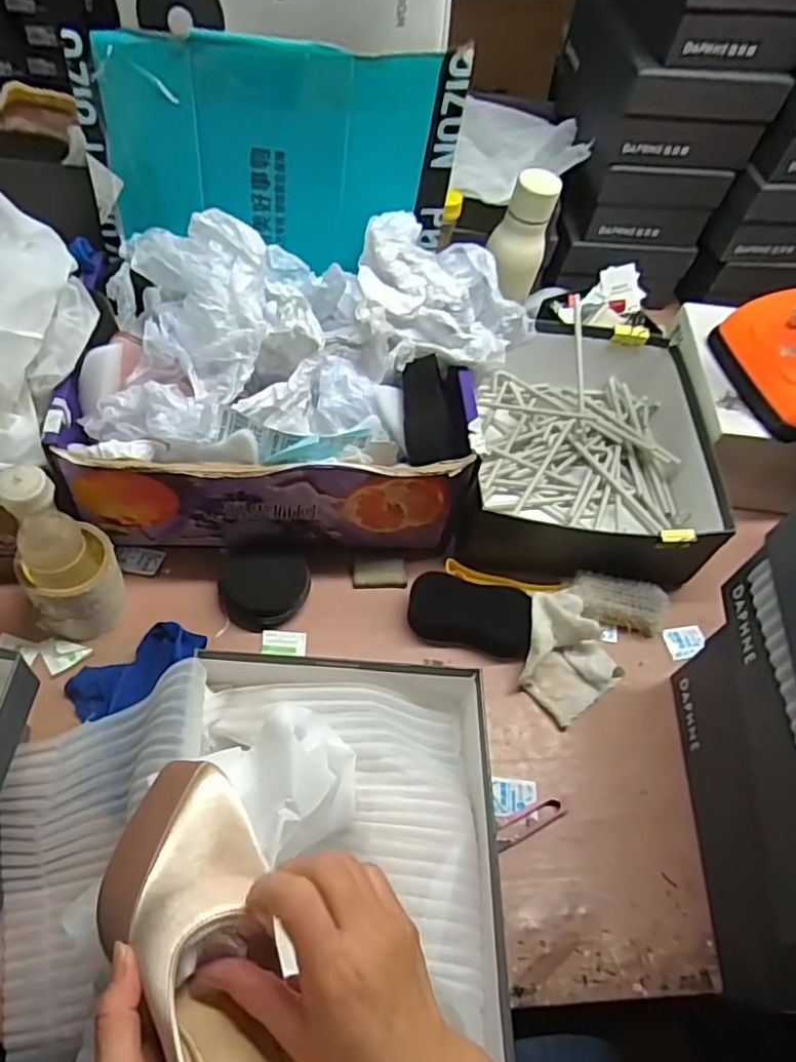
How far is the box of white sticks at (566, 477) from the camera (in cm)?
75.4
